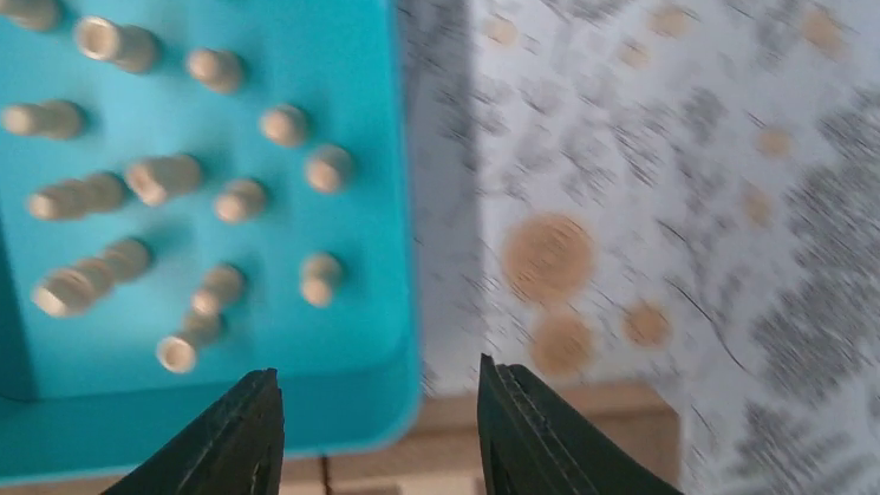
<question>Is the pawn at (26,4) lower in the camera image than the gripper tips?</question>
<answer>no</answer>
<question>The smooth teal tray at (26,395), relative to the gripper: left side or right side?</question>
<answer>left</answer>
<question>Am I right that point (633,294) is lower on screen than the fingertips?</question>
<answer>no</answer>
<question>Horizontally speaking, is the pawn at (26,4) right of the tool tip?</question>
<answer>no</answer>
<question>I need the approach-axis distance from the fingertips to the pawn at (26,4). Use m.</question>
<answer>0.111 m</answer>
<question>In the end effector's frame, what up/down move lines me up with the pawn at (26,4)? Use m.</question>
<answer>up 0.063 m</answer>
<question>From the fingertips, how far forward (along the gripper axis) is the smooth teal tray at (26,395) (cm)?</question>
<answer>8.4 cm</answer>
